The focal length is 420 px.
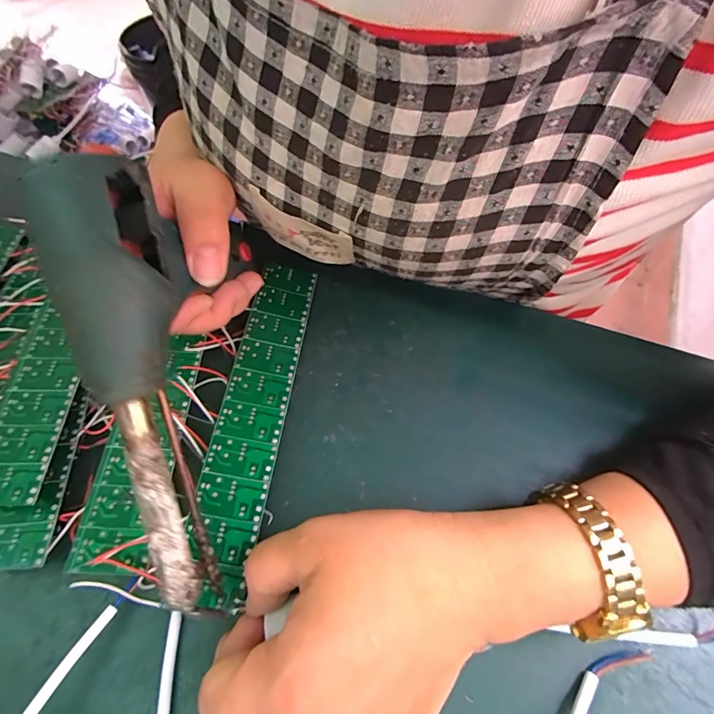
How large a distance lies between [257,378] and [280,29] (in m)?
0.163

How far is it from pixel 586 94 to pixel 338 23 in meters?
0.090

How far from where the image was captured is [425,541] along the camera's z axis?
0.515 ft

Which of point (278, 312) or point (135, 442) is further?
point (278, 312)

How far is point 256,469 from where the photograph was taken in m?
0.222

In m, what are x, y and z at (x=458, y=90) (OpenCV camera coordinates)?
(0.033, -0.086, 0.137)

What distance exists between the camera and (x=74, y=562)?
0.201 meters

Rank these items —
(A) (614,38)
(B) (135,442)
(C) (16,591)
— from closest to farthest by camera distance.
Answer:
(A) (614,38), (B) (135,442), (C) (16,591)

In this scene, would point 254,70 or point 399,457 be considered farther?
point 399,457

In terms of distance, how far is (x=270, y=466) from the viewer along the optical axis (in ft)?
0.734

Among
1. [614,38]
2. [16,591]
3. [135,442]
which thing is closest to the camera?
[614,38]

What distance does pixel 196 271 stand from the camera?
0.192 metres

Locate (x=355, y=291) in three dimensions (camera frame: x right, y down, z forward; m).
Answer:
(-0.001, -0.046, 0.293)

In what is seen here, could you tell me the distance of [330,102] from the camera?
0.167 m

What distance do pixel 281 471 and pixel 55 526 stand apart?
0.114 metres

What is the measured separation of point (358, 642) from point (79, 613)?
15.2 centimetres

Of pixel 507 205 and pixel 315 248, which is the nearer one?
pixel 507 205

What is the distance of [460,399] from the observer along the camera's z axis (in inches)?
9.85

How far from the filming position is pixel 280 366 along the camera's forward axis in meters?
0.252

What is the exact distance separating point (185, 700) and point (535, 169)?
260 millimetres

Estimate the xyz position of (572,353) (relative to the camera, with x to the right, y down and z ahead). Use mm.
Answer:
(139, -2, 274)

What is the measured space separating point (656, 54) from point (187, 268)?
182mm

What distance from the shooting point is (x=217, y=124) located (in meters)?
0.201
